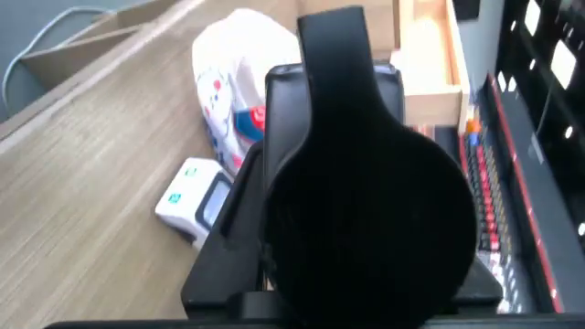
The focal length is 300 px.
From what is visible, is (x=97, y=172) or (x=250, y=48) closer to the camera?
(x=97, y=172)

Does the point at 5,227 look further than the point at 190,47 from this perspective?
No

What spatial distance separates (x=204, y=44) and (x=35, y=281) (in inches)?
12.80

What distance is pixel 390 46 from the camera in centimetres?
81.4

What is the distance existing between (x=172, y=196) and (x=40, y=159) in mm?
141

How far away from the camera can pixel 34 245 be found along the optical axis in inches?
9.73

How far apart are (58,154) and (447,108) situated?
3.006 feet

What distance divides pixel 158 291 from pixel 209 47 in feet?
1.070

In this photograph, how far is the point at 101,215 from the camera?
0.986ft

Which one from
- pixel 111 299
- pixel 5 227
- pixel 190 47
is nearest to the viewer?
pixel 5 227

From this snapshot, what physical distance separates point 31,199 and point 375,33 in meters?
0.810

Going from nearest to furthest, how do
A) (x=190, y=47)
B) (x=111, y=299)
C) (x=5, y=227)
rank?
(x=5, y=227), (x=111, y=299), (x=190, y=47)

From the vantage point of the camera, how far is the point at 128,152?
0.329 metres

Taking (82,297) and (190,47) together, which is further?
(190,47)

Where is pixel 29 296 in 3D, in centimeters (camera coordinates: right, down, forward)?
(-21.8, 11.0, 24.5)

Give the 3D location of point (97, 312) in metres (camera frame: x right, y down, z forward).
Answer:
(-0.198, 0.150, 0.299)

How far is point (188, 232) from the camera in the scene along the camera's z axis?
392mm

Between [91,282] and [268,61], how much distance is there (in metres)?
0.367

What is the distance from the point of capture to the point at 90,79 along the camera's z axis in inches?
11.46

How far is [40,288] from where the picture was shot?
0.253 m

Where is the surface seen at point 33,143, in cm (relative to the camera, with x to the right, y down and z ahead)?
(-21.5, -1.7, 24.5)

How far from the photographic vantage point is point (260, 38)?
0.440 metres

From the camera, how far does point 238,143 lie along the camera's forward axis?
1.486 feet
